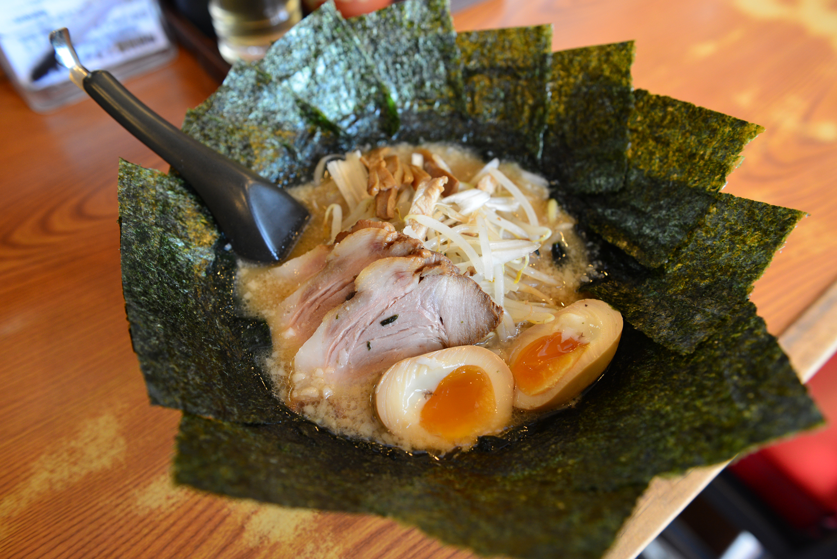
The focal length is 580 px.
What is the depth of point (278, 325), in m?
0.229
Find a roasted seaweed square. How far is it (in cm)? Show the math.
Position in the image: (186, 305)
Opposite edges: (131, 164), (232, 420)
Apparent span = sqrt((232 - 131)^2 + (420 - 164)^2) = 275 px
Real span ≈ 9.9 cm
Distance = focal length * real span / apparent span = 580 * 9.9 / 275 = 20.9 cm
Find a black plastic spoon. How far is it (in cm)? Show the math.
Position in the image: (200, 166)
Opposite edges: (49, 41), (293, 244)
Apparent span = sqrt((293 - 49)^2 + (244 - 41)^2) = 317 px
Real span ≈ 12.9 cm
Distance = focal length * real span / apparent span = 580 * 12.9 / 317 = 23.6 cm
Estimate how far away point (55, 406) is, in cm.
21.6
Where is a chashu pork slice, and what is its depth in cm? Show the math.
Position in the image: (392, 323)
Opposite edges: (292, 377), (473, 281)
Apparent span = sqrt((473 - 292)^2 + (377 - 281)^2) = 205 px
Real span ≈ 7.5 cm
Distance = focal length * real span / apparent span = 580 * 7.5 / 205 = 21.2 cm
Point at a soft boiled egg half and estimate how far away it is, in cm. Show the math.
Position in the image: (445, 397)
Opposite edges: (376, 409), (512, 386)
Apparent span = sqrt((512 - 376)^2 + (409 - 386)^2) = 138 px
Real span ≈ 4.7 cm
Distance = focal length * real span / apparent span = 580 * 4.7 / 138 = 19.8 cm
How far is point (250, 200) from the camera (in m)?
0.238
